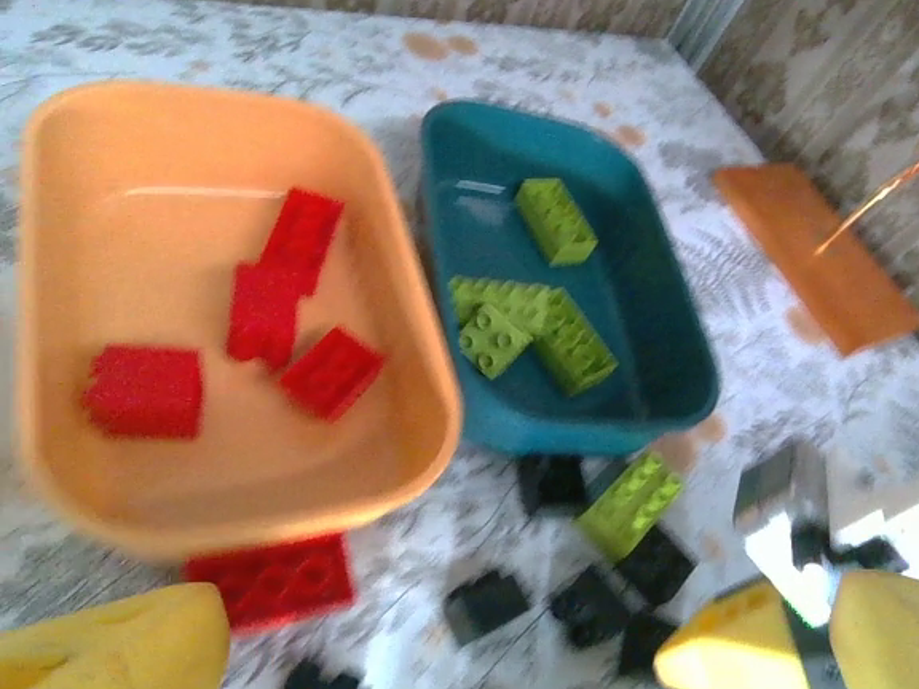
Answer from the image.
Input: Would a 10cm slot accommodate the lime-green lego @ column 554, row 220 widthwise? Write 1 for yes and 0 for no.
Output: 1
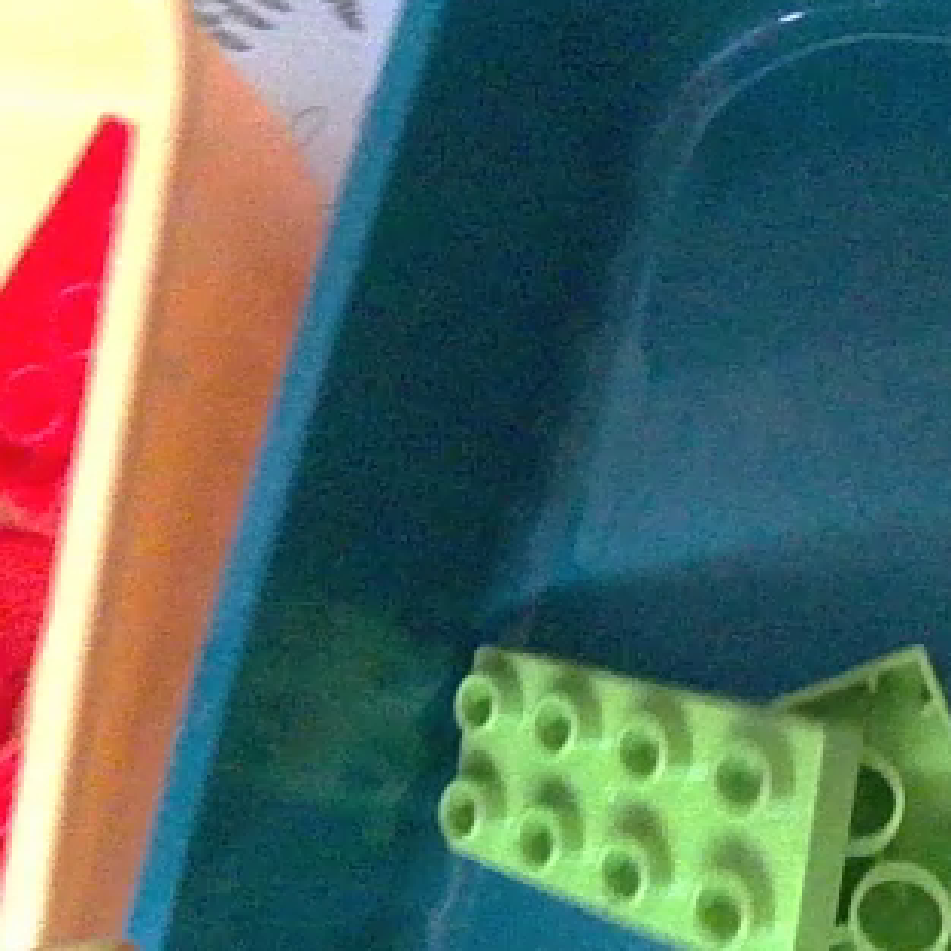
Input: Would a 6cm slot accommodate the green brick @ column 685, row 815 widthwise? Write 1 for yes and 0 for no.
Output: 1
